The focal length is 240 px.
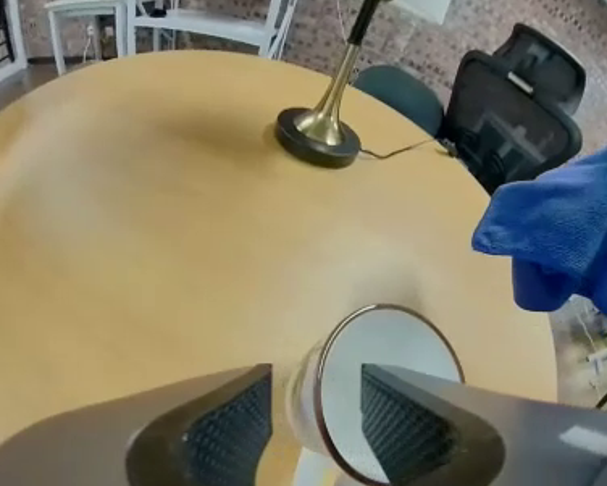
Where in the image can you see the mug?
[396, 359]

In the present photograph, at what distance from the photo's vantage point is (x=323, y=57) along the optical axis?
5.736 ft

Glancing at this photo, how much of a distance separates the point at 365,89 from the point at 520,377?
1104 mm

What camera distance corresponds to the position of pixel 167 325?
6.23 inches

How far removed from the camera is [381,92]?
92.1cm

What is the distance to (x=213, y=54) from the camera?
50.3 centimetres

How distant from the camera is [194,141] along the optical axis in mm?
281

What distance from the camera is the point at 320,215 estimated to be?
267 mm

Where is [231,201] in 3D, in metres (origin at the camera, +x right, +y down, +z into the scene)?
(-0.073, -0.043, 0.243)

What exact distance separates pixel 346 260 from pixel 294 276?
59mm

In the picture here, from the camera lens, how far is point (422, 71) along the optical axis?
1707 millimetres

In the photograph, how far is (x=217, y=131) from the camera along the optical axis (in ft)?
1.00

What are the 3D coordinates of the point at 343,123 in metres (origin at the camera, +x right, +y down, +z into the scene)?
(0.062, -0.192, 0.366)

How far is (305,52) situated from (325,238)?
216.5 cm

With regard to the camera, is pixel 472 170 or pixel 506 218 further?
pixel 472 170

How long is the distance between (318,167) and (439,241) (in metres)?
0.20

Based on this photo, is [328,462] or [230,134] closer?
[328,462]

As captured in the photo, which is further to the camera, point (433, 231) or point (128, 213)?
point (433, 231)
